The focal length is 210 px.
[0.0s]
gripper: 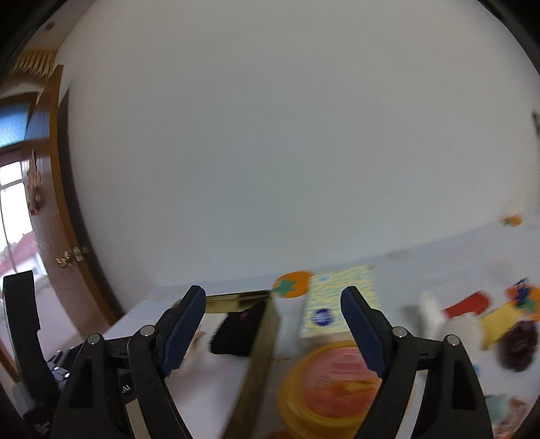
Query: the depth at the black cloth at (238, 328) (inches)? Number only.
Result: 10.5
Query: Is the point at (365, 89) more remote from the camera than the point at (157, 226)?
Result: nope
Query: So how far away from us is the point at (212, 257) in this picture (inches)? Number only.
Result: 19.7
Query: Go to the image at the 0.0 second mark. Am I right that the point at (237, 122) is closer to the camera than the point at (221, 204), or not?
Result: yep
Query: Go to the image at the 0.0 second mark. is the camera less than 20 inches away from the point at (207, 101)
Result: yep
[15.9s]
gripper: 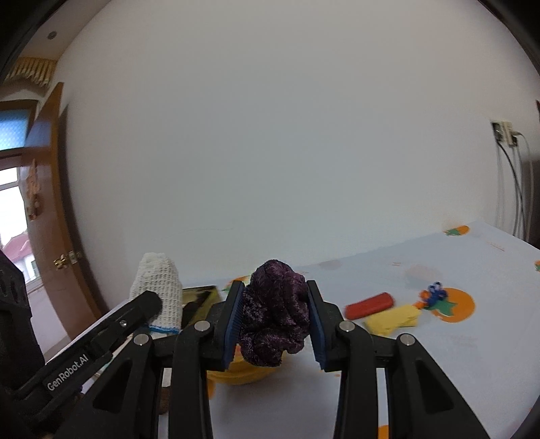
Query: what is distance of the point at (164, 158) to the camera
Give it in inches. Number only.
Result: 20.0
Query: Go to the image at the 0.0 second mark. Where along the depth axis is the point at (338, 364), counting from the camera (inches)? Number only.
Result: 5.7
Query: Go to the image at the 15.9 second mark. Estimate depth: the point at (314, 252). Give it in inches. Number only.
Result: 20.1
